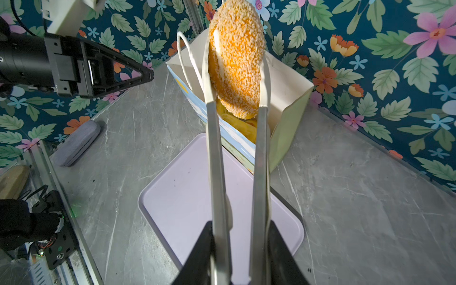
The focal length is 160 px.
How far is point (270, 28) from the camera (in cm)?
47.0
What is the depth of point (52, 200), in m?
0.472
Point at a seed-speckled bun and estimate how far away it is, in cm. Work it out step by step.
Position in the image: (236, 36)
Opposite edges: (208, 58), (261, 59)
Size in pixels = sqrt((261 - 208)**2 + (59 - 58)**2) = 53 px
Actual size ~ 4.9 cm
Distance from the camera = focal length * actual size / size in pixels = 160 * 4.9 / 53 = 14.8 cm
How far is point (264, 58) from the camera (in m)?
0.151
